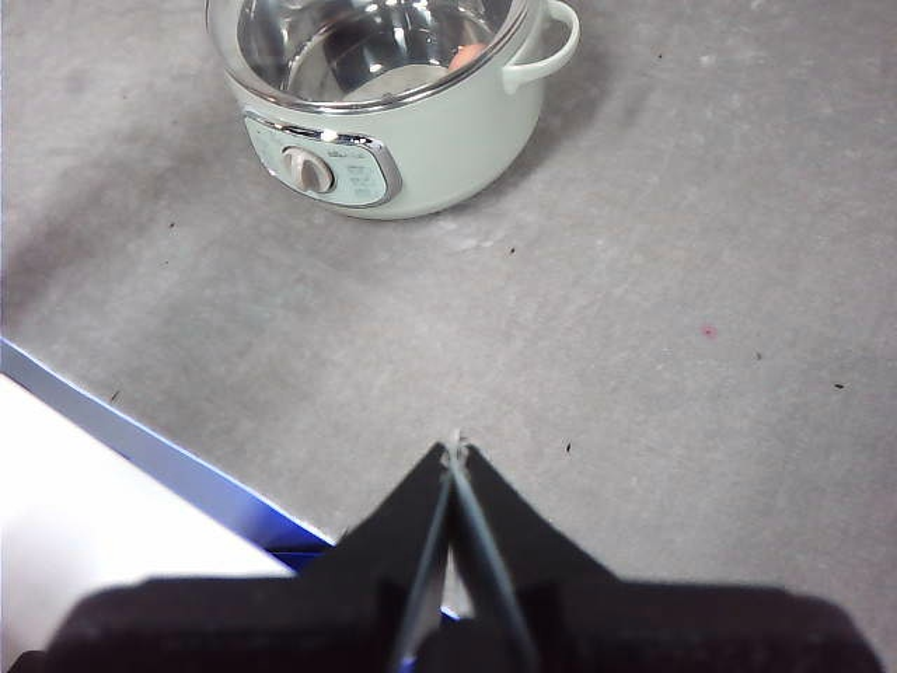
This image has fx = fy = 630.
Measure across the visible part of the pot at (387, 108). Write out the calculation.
True span ~ 22.0 cm
Opposite edges: (243, 109), (540, 109)
Span in the image = 540 - 243 = 297 px
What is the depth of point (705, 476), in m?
0.41
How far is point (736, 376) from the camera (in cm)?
43.4
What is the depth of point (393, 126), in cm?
41.5
